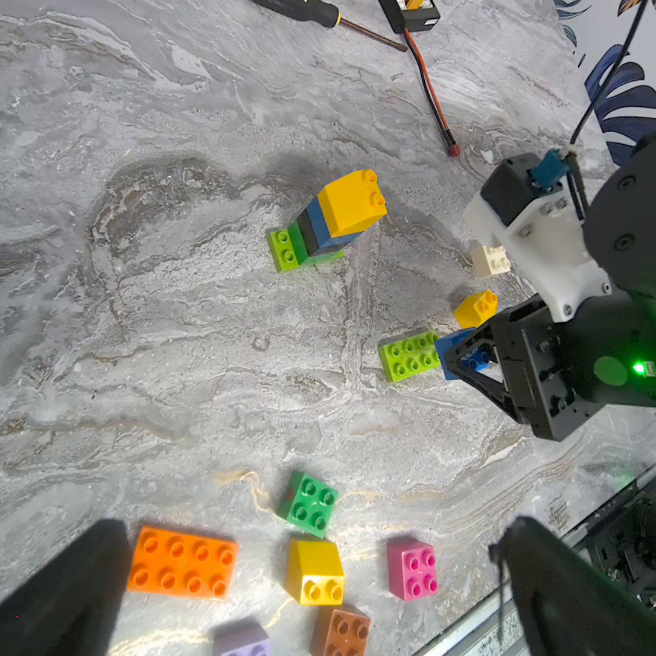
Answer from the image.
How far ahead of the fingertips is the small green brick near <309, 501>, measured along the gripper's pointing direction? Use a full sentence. Moving straight along its axis, the tool tip reaches the level of the small green brick near <309, 501> after 6 in.
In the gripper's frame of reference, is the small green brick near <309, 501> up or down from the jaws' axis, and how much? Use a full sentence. For the arm to point straight at the small green brick near <309, 501>, its up/down shift in the gripper's own frame is 6 in down.
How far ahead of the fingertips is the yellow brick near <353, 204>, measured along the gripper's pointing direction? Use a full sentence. Moving straight along its axis, the tool tip reaches the level of the yellow brick near <353, 204> after 8 in.
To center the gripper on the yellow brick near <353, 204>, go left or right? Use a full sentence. The lateral correction needed for the yellow brick near <353, 204> is to the right.
